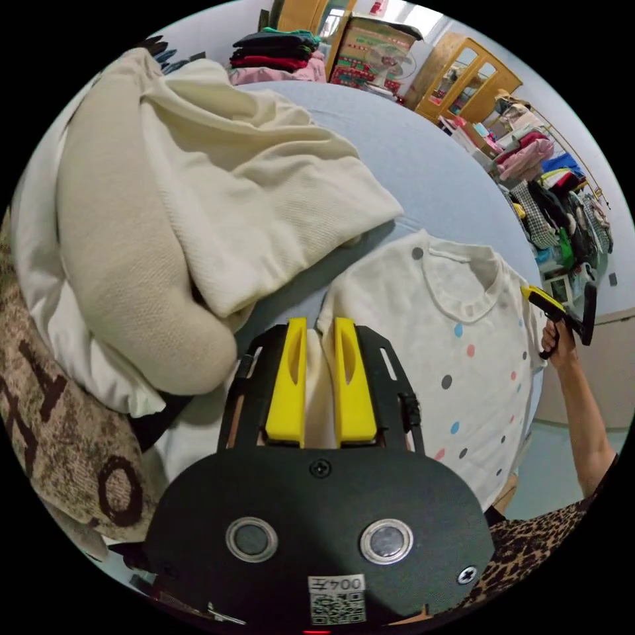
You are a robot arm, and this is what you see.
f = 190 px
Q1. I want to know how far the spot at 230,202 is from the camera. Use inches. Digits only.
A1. 5

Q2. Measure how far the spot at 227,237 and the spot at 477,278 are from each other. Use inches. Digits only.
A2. 14

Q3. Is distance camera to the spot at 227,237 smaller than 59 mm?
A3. No.

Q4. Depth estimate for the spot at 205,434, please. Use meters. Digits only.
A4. 0.16

